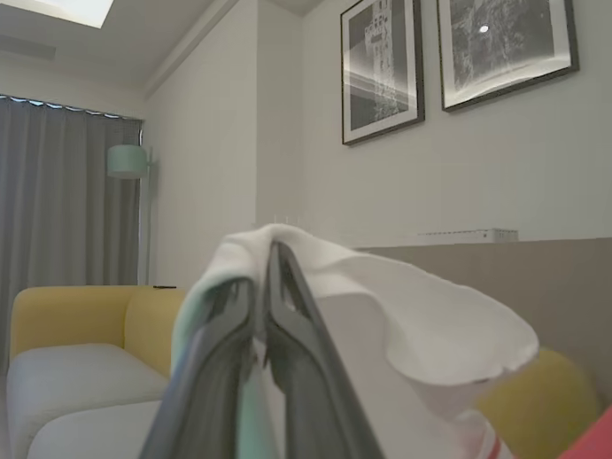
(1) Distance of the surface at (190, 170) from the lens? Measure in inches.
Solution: It's about 104.1 inches away.
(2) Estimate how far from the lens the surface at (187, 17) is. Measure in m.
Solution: About 2.575 metres from the camera.
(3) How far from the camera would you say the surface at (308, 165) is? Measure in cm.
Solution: Looks like 214.5 centimetres.
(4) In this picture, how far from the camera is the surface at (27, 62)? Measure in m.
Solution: Looks like 3.037 metres.
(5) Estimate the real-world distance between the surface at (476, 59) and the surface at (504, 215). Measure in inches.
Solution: That's roughly 20.4 inches.
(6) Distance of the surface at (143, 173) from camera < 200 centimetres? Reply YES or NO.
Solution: NO
